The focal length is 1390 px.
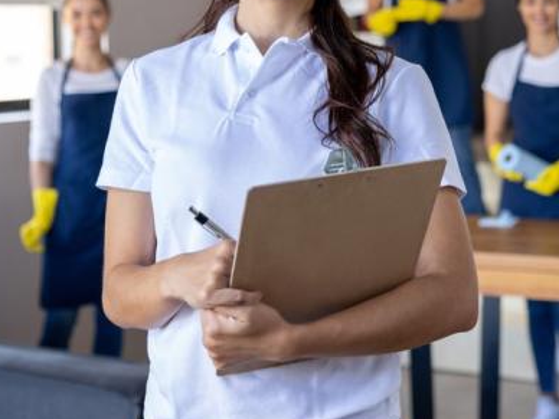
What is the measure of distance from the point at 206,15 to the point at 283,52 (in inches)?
5.6

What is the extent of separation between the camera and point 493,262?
3654 mm

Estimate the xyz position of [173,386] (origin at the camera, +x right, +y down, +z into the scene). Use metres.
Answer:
(-0.11, 0.19, 1.48)

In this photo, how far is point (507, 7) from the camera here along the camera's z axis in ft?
24.0

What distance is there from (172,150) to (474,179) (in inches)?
150

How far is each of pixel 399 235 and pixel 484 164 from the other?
4.58 meters

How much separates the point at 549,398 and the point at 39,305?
1.72 meters

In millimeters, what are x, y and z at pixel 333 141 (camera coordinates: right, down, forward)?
(57, -71, 1450)

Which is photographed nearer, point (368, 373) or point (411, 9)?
point (368, 373)

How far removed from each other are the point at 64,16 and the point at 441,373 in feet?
6.65

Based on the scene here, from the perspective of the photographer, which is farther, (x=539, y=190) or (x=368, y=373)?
(x=539, y=190)

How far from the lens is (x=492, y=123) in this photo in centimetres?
460

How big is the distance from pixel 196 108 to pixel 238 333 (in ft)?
0.90

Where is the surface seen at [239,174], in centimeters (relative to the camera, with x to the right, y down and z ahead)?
(-4, -4, 145)

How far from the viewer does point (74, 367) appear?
3026mm

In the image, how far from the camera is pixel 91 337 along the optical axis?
208 inches

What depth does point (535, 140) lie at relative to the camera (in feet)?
14.6

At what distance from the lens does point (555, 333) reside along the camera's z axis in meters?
4.55

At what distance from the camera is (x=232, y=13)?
156cm

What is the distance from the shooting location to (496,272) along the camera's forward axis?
12.0 feet

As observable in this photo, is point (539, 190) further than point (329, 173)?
Yes
